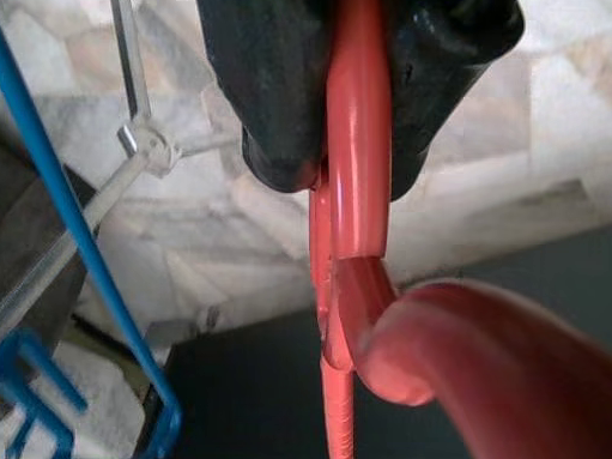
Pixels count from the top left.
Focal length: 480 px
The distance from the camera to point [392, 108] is 6 cm.
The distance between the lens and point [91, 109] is 100 cm.
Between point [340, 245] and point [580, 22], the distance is 85 cm.
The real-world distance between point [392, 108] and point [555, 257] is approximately 84 cm.
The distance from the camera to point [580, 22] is 73 cm.
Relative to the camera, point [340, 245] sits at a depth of 7 cm.
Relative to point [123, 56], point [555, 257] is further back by 22 cm.
